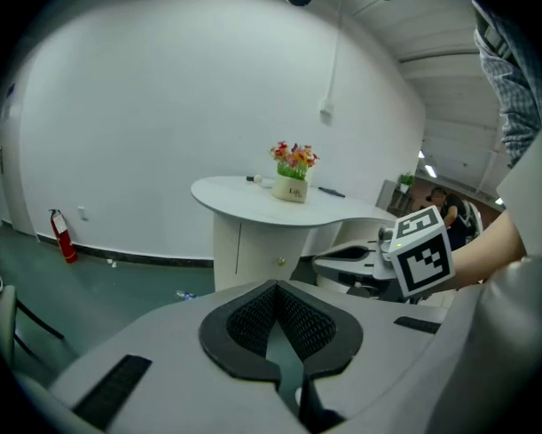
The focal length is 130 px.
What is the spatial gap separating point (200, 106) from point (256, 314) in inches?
35.25

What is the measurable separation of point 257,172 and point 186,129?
48.1cm

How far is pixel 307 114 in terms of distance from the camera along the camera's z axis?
0.724 meters

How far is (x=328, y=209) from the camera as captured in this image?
45.4 centimetres

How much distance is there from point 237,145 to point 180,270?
977mm

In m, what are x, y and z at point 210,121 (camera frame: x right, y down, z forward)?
(-0.330, -0.523, 0.603)

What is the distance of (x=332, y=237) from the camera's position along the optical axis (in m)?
1.265

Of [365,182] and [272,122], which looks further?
[365,182]

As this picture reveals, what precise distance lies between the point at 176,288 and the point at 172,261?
0.225 meters

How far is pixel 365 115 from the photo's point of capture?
819mm

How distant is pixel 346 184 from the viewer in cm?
102.5

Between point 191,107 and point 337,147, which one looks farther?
point 337,147

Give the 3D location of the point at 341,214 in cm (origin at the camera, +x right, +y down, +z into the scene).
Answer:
(25.1, -0.9, 44.1)

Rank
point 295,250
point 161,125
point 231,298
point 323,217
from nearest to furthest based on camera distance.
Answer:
1. point 231,298
2. point 323,217
3. point 295,250
4. point 161,125

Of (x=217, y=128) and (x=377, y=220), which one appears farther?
(x=217, y=128)

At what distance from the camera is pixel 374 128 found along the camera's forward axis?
88.9cm

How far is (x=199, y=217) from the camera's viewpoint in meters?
0.806

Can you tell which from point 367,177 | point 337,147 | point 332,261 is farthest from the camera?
point 367,177

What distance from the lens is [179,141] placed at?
597 mm

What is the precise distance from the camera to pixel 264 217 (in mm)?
283

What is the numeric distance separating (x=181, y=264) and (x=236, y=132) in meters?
1.004

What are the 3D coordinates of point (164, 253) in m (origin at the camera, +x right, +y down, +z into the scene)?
(-0.796, 0.275, 0.836)

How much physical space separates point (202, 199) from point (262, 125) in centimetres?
63.5
